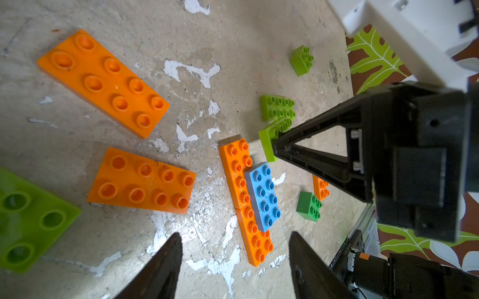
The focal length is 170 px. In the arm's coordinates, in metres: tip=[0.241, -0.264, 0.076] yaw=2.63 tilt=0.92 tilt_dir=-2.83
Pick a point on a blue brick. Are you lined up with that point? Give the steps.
Blue brick: pixel (260, 184)
Going straight down, the gripper lands at: (186, 219)
Error right in the picture ≈ 0.075 m
Error up in the picture ≈ 0.026 m
Picture right, in the arm's axes = (cos(yaw), sin(yaw)) = (cos(2.63), sin(2.63)) = (-0.872, 0.490)
Picture up, in the arm's axes = (-sin(yaw), cos(yaw)) = (-0.490, -0.872)
Move = error right × picture right + error up × picture up = 0.075 × (-0.872, 0.490) + 0.026 × (-0.490, -0.872) = (-0.078, 0.014) m
Goal = tip + move = (0.241, -0.264) + (-0.078, 0.014) = (0.163, -0.250) m
Distance to move = √((-0.078)² + 0.014²) = 0.079 m
Lined up (within 0.02 m)? 0.079 ≥ 0.02, so no
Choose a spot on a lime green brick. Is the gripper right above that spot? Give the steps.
Lime green brick: pixel (301, 60)
Going straight down, the gripper lands at: (186, 219)
Error right in the picture ≈ 0.175 m
Error up in the picture ≈ 0.206 m
Picture right, in the arm's axes = (cos(yaw), sin(yaw)) = (cos(2.63), sin(2.63)) = (-0.872, 0.490)
Picture up, in the arm's axes = (-sin(yaw), cos(yaw)) = (-0.490, -0.872)
Move = error right × picture right + error up × picture up = 0.175 × (-0.872, 0.490) + 0.206 × (-0.490, -0.872) = (-0.254, -0.094) m
Goal = tip + move = (0.241, -0.264) + (-0.254, -0.094) = (-0.013, -0.358) m
Distance to move = √((-0.254)² + (-0.094)²) = 0.271 m
Lined up (within 0.02 m)? 0.271 ≥ 0.02, so no
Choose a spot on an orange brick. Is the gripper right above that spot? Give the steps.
Orange brick: pixel (80, 63)
Going straight down, the gripper lands at: (186, 219)
Error right in the picture ≈ -0.076 m
Error up in the picture ≈ 0.097 m
Picture right, in the arm's axes = (cos(yaw), sin(yaw)) = (cos(2.63), sin(2.63)) = (-0.872, 0.490)
Picture up, in the arm's axes = (-sin(yaw), cos(yaw)) = (-0.490, -0.872)
Move = error right × picture right + error up × picture up = -0.076 × (-0.872, 0.490) + 0.097 × (-0.490, -0.872) = (0.019, -0.122) m
Goal = tip + move = (0.241, -0.264) + (0.019, -0.122) = (0.260, -0.386) m
Distance to move = √(0.019² + (-0.122)²) = 0.123 m
Lined up (within 0.02 m)? 0.123 ≥ 0.02, so no
